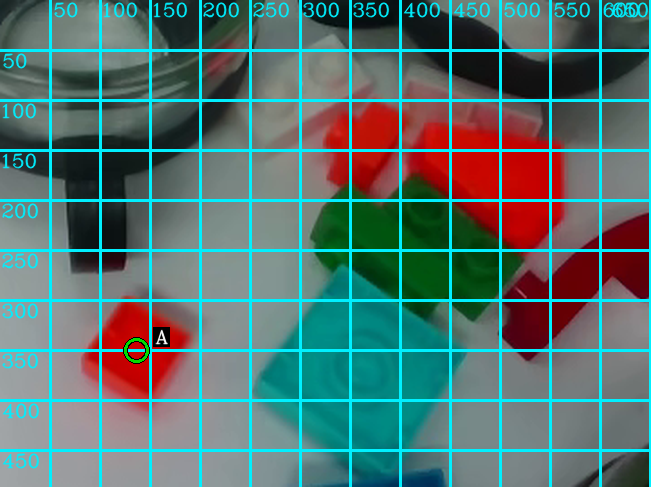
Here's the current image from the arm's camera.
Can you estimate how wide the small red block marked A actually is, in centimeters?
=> ~1.6 cm
